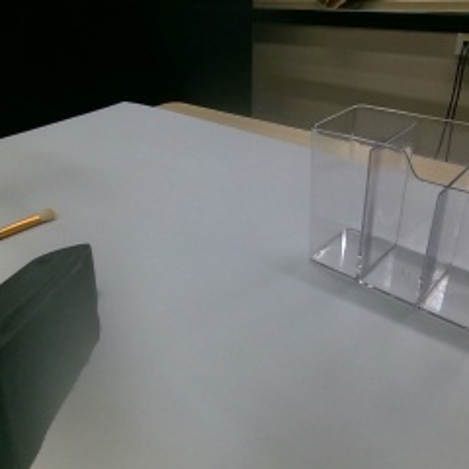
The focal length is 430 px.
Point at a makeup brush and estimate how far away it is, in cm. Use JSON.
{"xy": [30, 221], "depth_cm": 36.9}
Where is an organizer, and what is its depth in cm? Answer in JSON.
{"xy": [430, 184], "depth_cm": 22.0}
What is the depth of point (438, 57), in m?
1.347
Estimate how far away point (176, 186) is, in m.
0.426
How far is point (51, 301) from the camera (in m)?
0.074
